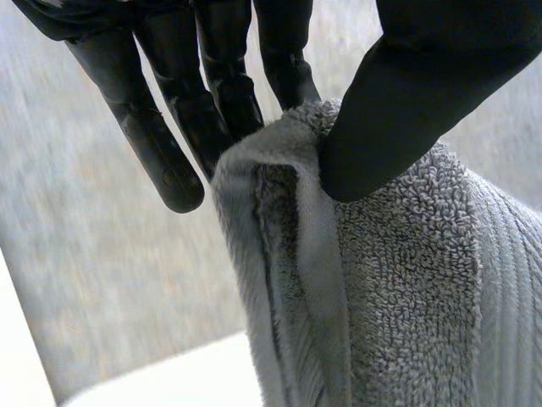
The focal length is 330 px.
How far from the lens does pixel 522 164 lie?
0.92 m

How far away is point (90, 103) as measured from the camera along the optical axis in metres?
0.61

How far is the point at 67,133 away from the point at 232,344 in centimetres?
52.1

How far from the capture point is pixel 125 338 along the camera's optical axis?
0.66 meters

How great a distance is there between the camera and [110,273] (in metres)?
0.65

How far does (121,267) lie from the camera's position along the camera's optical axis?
650 mm

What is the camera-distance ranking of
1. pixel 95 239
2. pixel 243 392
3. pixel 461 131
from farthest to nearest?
pixel 461 131 > pixel 95 239 > pixel 243 392

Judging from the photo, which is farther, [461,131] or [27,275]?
[461,131]

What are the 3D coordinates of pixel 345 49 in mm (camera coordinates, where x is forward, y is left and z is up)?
(747, -166, 354)

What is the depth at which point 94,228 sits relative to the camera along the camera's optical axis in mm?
632

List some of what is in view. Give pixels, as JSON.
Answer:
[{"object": "towel", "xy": [406, 289]}]

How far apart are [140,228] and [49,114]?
26.2 cm

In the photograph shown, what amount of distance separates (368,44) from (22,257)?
0.84 metres

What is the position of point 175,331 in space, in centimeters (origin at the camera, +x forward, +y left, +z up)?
(68.7, 19.9, -26.1)

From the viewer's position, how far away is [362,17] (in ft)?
2.47

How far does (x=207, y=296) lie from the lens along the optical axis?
2.298ft

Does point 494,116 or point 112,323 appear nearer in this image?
point 112,323

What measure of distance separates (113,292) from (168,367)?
18.5 centimetres
